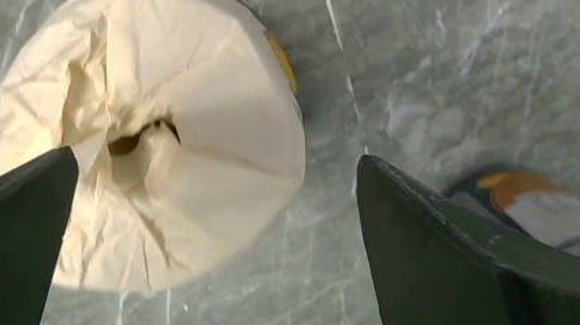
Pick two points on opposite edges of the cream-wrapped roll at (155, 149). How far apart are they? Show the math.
True size: about 10.8 cm
Edges: (67, 2), (222, 260)
Apparent size = sqrt((222 - 67)^2 + (260 - 2)^2) = 301 px
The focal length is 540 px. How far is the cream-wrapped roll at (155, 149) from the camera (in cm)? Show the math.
Depth = focal length * true size / apparent size = 540 * 10.8 / 301 = 19.4 cm
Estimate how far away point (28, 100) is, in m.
0.182
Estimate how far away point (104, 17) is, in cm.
18.4
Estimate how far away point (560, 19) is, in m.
0.275
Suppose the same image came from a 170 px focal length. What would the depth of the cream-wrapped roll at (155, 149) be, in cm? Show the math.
Depth = focal length * true size / apparent size = 170 * 10.8 / 301 = 6.1 cm
